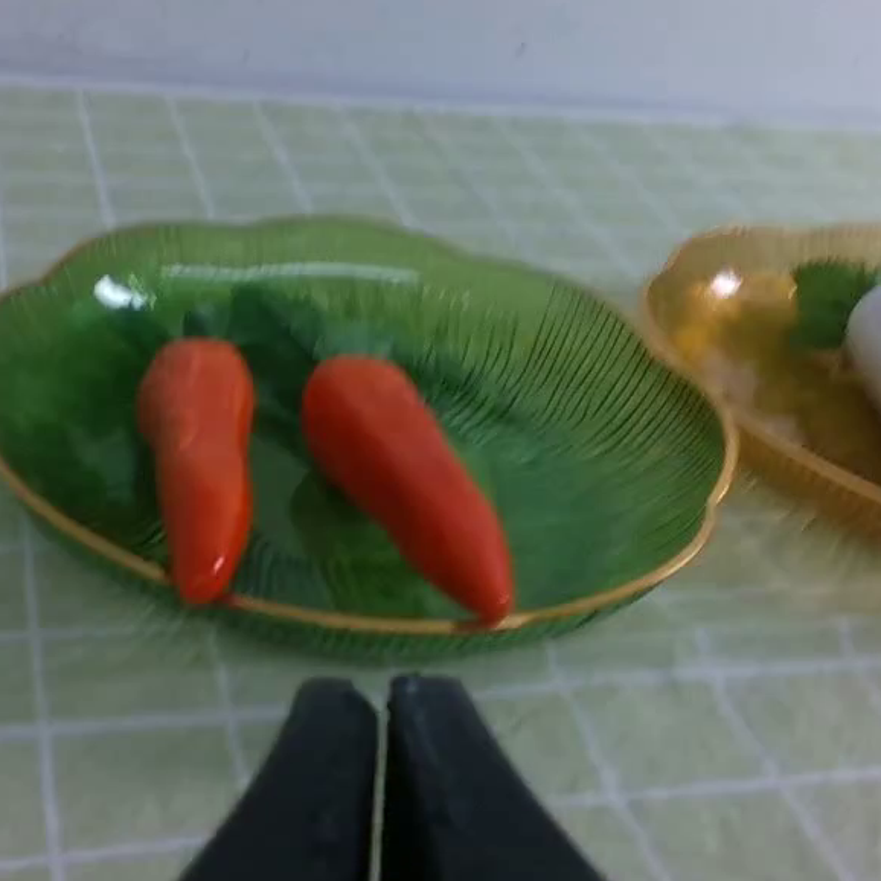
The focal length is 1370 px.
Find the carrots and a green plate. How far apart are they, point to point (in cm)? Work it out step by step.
Carrots: pixel (198, 465), depth ≈ 37.3 cm
Green plate: pixel (596, 438), depth ≈ 49.2 cm
Offset in the image plane ≈ 12.9 cm
Depth offset = 49.2 - 37.3 = 11.9 cm
Distance = √(offset in the image plane² + depth offset²) = √(12.9² + 11.9²) = 17.6 cm
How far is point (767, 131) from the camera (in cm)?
87.6
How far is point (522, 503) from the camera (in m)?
0.47
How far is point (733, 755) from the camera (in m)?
0.38
